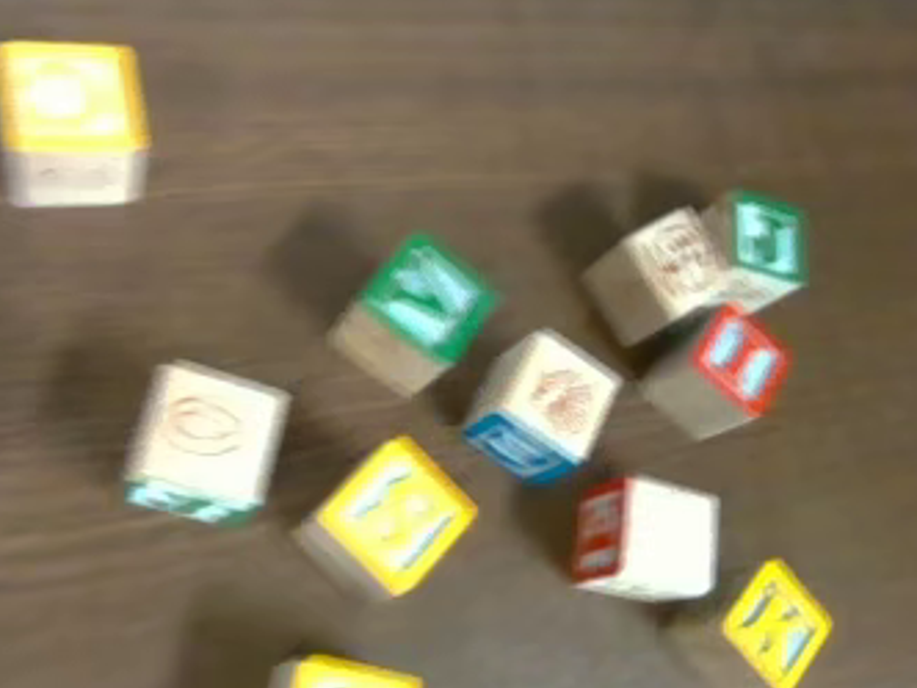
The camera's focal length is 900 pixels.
Before I do anything, I need to know how wide the yellow cube at [75, 142] is. I need it in inches.
1.3 inches

Depth reading at the yellow cube at [75, 142]? I need it in inches.
8.8 inches

